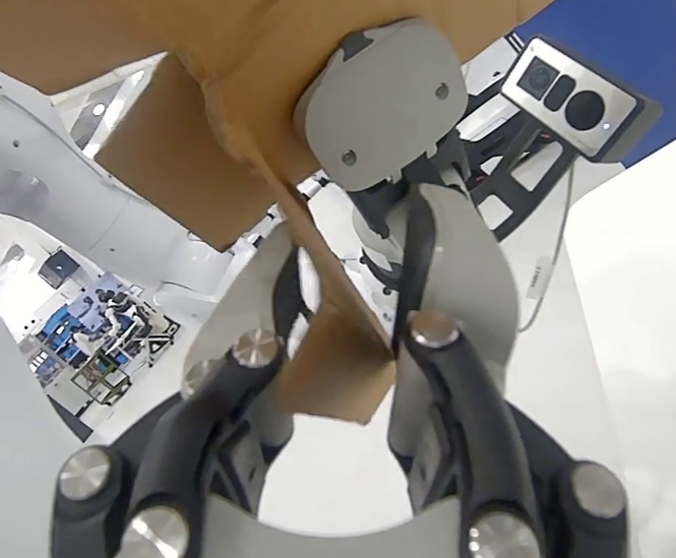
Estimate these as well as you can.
Distance of pixel 97,372 from camera < 8.4 meters?
Options: Yes | No
Yes
I need the actual distance from pixel 668,12 to pixel 574,59, not the on-screen one.
Options: 0.648 meters | 1.256 meters | 2.436 meters
1.256 meters
What's the depth to pixel 290,250?
Options: 0.119 meters | 0.077 meters
0.119 meters
